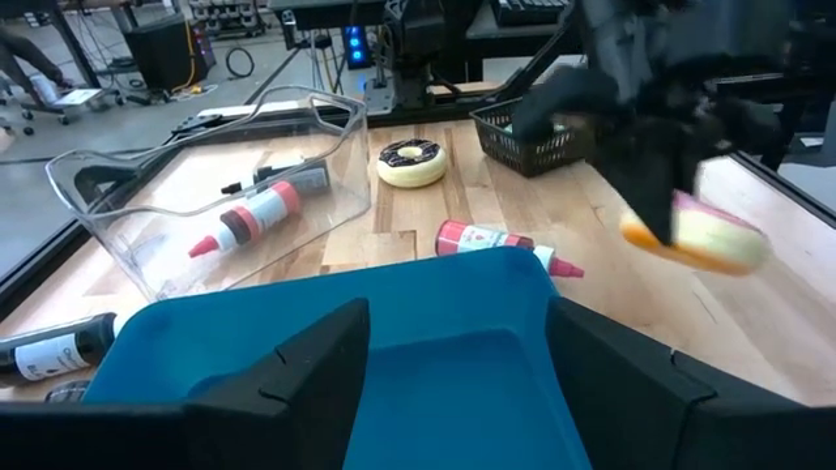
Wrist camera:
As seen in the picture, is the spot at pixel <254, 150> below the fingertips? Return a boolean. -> false
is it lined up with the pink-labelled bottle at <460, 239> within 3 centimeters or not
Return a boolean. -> false
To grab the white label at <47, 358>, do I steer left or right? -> left
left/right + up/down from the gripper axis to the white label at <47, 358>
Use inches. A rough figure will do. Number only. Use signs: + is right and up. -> [-11, -5]
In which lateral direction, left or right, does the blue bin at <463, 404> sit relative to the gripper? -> right
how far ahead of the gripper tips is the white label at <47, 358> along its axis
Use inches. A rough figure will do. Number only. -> 6
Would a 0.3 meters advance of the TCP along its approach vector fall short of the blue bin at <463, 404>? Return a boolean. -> false
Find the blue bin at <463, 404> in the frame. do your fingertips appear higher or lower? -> higher
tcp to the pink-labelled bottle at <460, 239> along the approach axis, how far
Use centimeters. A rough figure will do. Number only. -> 23
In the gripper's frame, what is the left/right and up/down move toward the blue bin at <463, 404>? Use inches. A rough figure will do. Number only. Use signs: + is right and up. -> [1, -5]
